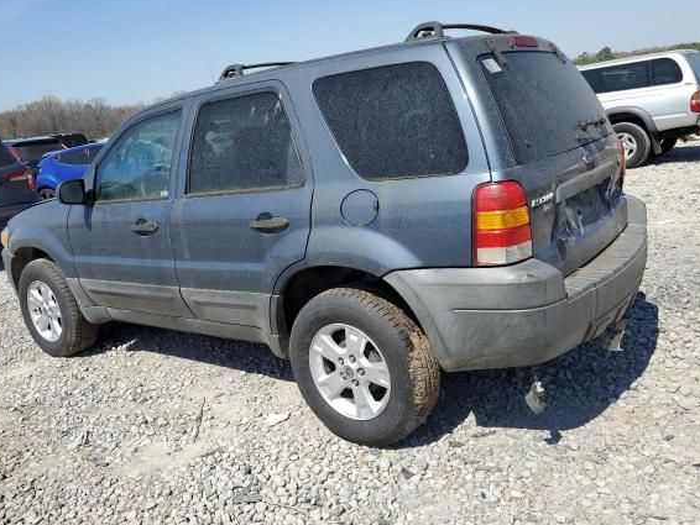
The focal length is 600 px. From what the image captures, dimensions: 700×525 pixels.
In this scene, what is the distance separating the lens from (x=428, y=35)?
286cm

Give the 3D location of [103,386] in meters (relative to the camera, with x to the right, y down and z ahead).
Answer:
(-1.72, 0.86, 4.11)

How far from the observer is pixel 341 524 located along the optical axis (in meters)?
2.52

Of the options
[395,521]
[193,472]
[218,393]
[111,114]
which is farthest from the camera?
[111,114]

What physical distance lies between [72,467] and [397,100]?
2.55 metres

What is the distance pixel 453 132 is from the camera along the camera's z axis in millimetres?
2543

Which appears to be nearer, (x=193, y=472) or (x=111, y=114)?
(x=193, y=472)

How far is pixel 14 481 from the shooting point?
3.10 m

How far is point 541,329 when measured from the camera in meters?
2.49

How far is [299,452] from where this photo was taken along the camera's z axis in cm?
304

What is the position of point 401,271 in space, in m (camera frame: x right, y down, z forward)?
(0.23, 0.04, 2.64)

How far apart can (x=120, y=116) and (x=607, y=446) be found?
52.2m

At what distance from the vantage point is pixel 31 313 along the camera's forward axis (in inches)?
188

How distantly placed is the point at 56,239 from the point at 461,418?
3177 mm

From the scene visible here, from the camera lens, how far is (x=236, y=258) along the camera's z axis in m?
3.24

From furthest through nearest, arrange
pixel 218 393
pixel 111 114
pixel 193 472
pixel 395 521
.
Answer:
pixel 111 114, pixel 218 393, pixel 193 472, pixel 395 521

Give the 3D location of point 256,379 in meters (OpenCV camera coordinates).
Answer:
(-0.61, 0.77, 3.88)

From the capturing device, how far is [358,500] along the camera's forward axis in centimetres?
266

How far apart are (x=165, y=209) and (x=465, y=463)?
87.5 inches

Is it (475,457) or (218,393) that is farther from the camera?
(218,393)

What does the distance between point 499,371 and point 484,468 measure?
0.92m

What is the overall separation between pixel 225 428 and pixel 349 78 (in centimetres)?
203

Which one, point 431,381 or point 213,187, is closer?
point 431,381
